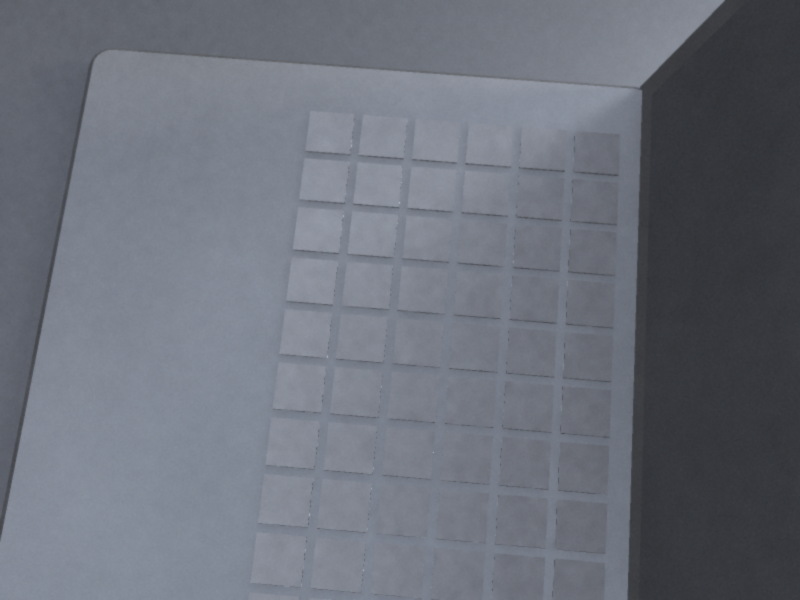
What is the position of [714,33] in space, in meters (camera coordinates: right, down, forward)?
(0.101, -0.086, 0.424)

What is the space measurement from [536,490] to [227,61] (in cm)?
19.2

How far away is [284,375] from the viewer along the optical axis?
1.437 feet

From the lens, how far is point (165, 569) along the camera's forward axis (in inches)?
16.42

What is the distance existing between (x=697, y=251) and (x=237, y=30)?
199 mm

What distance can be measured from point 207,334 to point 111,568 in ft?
0.271

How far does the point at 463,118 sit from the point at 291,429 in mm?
129

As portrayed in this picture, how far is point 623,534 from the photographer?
0.420 m

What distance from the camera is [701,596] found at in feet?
1.205

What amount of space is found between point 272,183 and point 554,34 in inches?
4.88

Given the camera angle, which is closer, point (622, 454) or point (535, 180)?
point (622, 454)

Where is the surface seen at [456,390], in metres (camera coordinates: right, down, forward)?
(0.019, 0.030, 0.436)

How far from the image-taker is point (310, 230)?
45.6 centimetres

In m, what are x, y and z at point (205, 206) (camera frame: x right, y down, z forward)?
(-0.068, -0.033, 0.461)

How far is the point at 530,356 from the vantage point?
1.442ft

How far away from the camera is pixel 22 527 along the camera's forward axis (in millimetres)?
422

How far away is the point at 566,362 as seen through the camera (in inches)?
17.27

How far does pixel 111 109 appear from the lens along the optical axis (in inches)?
18.67

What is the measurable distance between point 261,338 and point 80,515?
0.082 metres
